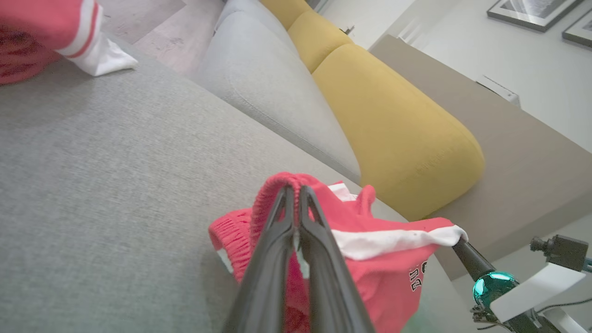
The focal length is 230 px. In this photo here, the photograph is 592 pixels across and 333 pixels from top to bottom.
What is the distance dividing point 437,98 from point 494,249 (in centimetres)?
74.0

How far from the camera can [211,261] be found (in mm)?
163

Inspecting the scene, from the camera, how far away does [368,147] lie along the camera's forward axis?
88.7 centimetres

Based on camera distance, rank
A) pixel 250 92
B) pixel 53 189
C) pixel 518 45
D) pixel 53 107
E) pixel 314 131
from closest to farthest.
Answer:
pixel 53 189
pixel 53 107
pixel 250 92
pixel 314 131
pixel 518 45

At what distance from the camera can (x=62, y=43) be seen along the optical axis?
0.136 meters

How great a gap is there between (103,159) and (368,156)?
82.8 cm

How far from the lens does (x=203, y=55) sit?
4.459 feet

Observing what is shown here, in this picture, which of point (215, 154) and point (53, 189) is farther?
point (215, 154)

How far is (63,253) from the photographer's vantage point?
11.1 cm

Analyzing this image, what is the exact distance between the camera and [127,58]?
0.782 feet

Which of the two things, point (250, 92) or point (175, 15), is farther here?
point (175, 15)

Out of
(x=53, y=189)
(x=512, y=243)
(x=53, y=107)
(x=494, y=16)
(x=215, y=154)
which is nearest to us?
(x=53, y=189)

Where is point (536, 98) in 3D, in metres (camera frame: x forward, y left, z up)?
(1.028, -1.159, 0.378)

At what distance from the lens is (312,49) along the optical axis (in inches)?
65.38

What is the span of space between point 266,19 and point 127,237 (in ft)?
6.209

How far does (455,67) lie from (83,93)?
1824mm

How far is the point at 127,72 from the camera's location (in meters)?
0.233

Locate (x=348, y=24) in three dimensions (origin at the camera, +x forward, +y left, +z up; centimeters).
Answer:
(211.1, -49.8, 144.4)

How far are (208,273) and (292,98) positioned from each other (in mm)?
603

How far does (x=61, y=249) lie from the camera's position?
0.111m

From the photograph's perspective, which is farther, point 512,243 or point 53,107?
point 512,243

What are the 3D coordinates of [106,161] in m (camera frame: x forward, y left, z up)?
(0.155, 0.134, 0.011)

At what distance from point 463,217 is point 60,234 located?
1047mm
